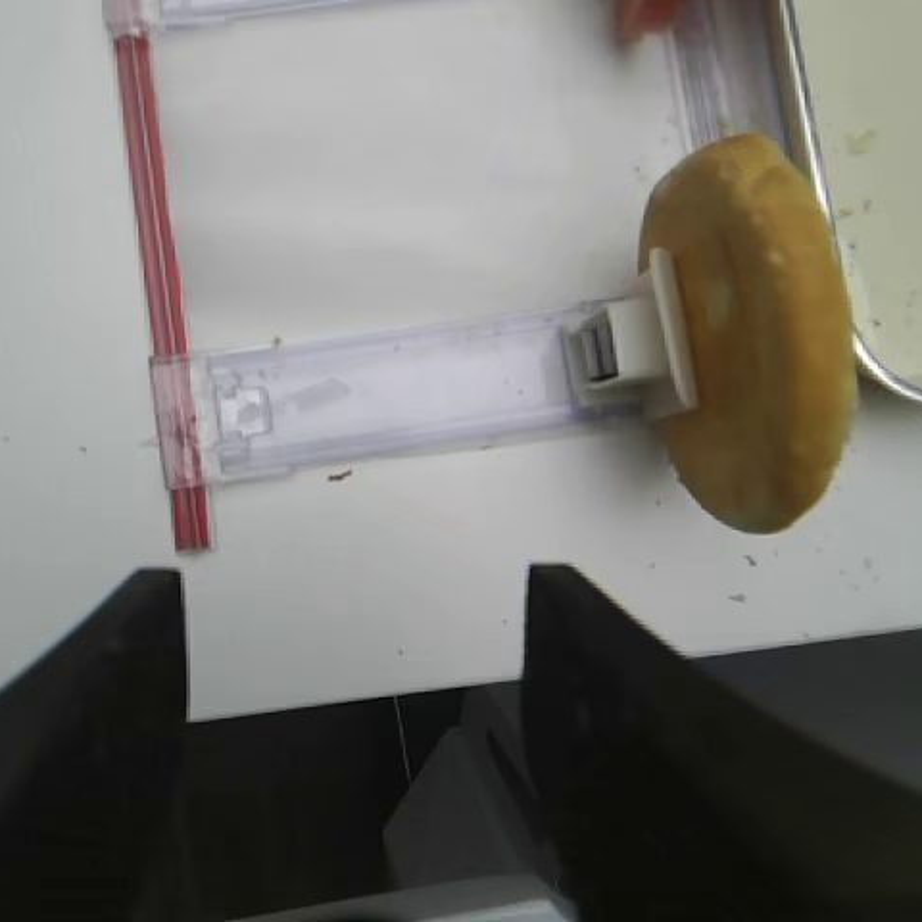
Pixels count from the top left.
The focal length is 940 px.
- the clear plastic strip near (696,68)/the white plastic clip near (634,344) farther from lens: The clear plastic strip
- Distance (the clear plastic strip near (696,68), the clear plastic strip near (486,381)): 0.113 m
